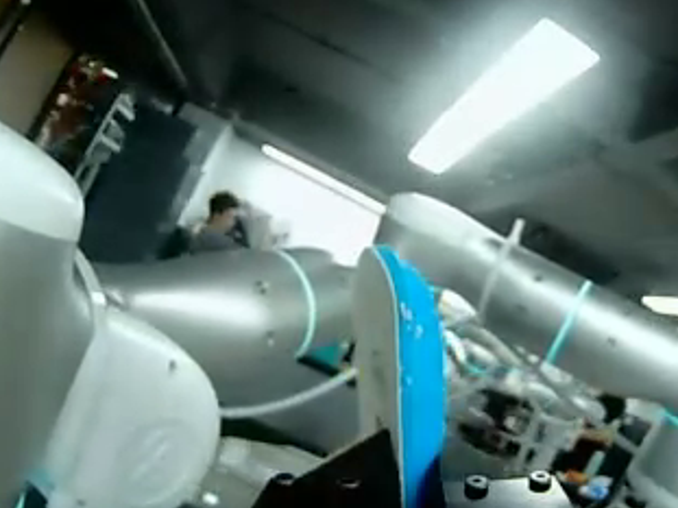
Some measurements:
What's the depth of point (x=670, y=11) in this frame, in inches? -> 60.1 in
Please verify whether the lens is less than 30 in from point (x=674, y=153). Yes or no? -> No
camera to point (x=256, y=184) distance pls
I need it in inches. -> 178.3 in
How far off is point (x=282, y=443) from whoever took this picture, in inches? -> 53.6 in
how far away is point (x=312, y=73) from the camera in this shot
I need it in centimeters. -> 380.1 cm
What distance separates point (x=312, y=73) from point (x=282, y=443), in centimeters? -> 325.8 cm
